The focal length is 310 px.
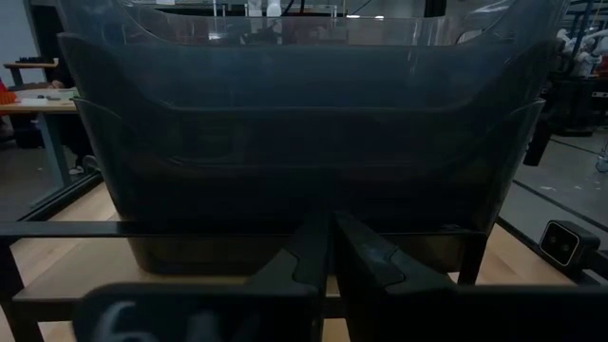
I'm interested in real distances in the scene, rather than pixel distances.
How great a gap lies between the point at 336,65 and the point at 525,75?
7.2 centimetres

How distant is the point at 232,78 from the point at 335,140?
0.153ft

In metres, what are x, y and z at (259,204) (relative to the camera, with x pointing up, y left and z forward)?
(-0.014, 0.021, 0.139)

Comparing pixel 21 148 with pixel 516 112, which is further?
pixel 21 148

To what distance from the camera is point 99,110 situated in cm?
11.7

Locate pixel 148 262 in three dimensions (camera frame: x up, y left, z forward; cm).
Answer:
(-4.4, 7.8, 15.1)

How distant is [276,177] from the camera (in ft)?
0.436

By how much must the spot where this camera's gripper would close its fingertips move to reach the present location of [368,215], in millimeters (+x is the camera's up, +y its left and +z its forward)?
(0, -19, 35)

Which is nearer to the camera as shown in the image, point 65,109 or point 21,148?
point 65,109

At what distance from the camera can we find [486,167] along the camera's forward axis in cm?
13.3

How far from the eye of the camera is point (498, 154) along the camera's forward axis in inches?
5.13

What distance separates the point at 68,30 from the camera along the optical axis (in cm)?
10.7

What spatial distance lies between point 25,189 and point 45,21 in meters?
2.824

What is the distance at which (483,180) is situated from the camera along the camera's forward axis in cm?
13.7

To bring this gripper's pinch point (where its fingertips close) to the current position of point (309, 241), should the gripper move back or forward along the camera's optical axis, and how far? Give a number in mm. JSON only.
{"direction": "back", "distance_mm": 31}

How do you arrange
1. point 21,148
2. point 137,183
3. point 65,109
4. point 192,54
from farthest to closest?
point 21,148 → point 65,109 → point 137,183 → point 192,54

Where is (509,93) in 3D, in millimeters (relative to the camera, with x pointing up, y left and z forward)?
(31, -79, 119)

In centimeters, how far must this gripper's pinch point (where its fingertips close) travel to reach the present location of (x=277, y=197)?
3.7

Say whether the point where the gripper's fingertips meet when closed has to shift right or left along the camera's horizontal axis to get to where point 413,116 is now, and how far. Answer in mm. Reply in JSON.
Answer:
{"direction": "right", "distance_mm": 33}

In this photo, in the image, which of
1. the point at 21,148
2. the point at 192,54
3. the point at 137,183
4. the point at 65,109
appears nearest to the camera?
the point at 192,54

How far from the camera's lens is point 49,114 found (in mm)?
2473

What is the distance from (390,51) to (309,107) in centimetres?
3.6

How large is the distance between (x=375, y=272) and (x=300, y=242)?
0.021 metres

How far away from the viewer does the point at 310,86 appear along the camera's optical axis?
117mm

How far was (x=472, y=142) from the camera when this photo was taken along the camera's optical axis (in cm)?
12.8

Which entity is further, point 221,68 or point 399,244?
point 399,244

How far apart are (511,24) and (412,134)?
0.052 m
